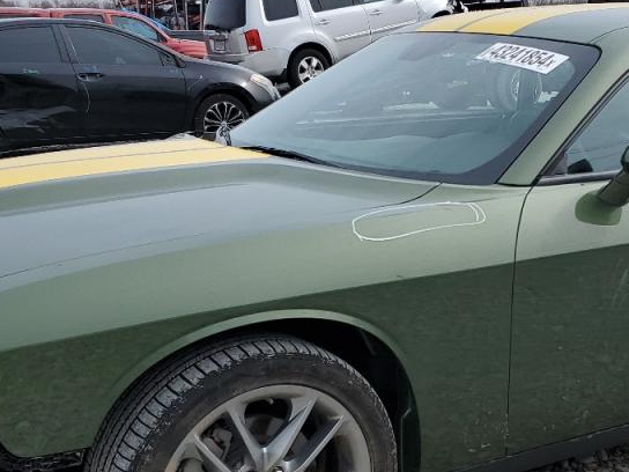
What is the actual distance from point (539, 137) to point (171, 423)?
130cm

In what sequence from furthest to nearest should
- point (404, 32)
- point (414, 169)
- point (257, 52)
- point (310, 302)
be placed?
point (257, 52) → point (404, 32) → point (414, 169) → point (310, 302)

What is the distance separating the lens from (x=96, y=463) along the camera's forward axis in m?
2.46

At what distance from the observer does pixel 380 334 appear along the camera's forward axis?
2.65 meters

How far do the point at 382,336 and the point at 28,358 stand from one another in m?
0.83

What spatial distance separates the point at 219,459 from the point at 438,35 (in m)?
1.88

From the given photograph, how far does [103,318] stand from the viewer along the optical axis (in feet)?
7.80

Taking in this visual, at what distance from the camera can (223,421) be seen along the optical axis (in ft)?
8.37

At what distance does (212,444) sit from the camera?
253cm

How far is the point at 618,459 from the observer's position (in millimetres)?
3538

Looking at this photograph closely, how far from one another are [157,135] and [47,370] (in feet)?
28.5

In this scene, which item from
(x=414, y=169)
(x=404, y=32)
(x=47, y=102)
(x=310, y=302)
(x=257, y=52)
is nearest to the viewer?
(x=310, y=302)

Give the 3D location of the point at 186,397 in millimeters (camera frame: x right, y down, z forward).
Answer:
(-283, 362, 2421)

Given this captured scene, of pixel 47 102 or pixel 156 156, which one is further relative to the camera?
pixel 47 102

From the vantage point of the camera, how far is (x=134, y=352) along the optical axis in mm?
2398

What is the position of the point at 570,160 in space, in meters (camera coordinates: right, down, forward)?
(0.72, -0.21, 2.95)

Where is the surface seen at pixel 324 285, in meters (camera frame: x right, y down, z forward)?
(0.03, 0.12, 2.57)

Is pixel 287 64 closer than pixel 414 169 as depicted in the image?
No

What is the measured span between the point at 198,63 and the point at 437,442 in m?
8.94

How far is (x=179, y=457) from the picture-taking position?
245 cm

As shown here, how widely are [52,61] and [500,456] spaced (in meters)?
8.51

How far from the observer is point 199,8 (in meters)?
30.1
